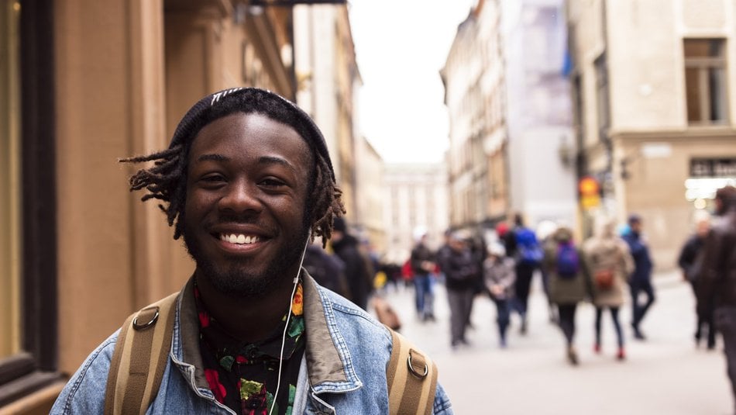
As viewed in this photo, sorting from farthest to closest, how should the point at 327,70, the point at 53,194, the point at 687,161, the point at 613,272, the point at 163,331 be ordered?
the point at 327,70, the point at 687,161, the point at 613,272, the point at 53,194, the point at 163,331

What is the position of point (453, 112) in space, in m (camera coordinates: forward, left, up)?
(65.19, -6.84, 7.56)

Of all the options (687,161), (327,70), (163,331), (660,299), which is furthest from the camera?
(327,70)

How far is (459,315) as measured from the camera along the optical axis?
1185 centimetres

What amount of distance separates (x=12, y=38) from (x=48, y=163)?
701mm

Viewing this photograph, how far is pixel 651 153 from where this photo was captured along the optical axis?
22.6 m

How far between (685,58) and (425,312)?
10.1 m

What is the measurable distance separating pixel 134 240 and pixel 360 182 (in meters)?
60.7

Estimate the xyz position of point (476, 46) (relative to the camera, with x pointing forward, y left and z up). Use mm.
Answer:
(46562, -6172, 9202)

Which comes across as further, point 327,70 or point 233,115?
point 327,70

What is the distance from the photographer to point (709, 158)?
877 inches

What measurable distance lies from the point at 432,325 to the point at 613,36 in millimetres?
9903

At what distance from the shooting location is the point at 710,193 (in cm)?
2178

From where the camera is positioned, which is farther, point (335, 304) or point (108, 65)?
point (108, 65)

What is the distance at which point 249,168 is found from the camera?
5.50 feet

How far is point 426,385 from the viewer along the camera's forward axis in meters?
1.78

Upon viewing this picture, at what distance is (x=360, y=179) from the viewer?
66.1 meters

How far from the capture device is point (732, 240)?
6.27 m

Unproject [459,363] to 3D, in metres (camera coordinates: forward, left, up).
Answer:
(10.35, -1.16, -1.98)

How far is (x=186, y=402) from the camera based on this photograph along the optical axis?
63.9 inches

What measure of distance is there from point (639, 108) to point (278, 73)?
1153 centimetres

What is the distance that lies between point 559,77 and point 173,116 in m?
26.1

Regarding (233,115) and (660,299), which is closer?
(233,115)
